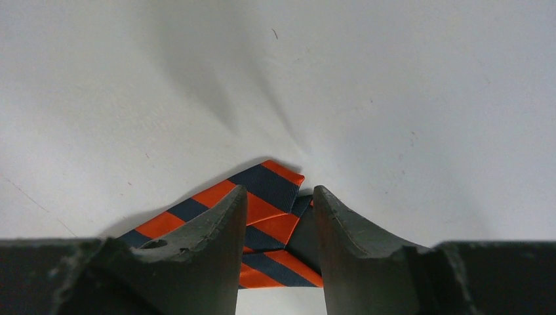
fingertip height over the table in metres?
about 0.026 meters
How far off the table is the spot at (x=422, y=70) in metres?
about 0.000 meters
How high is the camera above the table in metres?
about 0.156 meters
